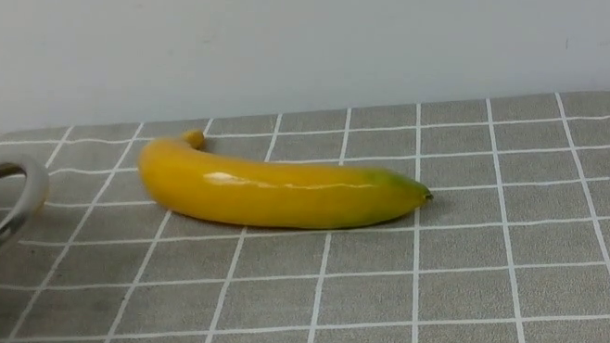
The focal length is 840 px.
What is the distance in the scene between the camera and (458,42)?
22.03 inches

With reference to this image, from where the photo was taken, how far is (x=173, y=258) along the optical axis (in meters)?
0.461

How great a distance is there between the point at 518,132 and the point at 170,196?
8.71 inches

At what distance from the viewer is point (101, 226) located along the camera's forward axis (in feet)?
1.641

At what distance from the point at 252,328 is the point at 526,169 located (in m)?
0.197

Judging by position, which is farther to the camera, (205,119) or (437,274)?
(205,119)

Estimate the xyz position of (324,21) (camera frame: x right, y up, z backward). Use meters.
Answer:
(0.014, 0.099, -0.563)

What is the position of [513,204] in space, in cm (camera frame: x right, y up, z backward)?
(11.5, -1.8, -45.8)

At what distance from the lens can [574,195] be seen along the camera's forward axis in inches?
18.04

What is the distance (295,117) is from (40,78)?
0.177 m

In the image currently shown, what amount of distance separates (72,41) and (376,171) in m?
0.252

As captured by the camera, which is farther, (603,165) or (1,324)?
(603,165)

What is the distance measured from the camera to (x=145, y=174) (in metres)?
0.503

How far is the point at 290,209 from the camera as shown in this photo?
0.451 metres

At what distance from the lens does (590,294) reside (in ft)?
1.249

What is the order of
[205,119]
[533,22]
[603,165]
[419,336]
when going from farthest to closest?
1. [205,119]
2. [533,22]
3. [603,165]
4. [419,336]

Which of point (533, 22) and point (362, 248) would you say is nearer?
point (362, 248)

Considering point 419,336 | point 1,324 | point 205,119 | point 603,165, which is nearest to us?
point 419,336

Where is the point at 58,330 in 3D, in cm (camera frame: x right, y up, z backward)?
(-11.7, -7.7, -42.0)

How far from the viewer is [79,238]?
1.617 ft

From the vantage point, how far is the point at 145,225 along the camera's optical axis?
495mm

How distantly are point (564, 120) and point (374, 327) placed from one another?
23.1 cm

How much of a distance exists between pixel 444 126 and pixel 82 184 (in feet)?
0.767
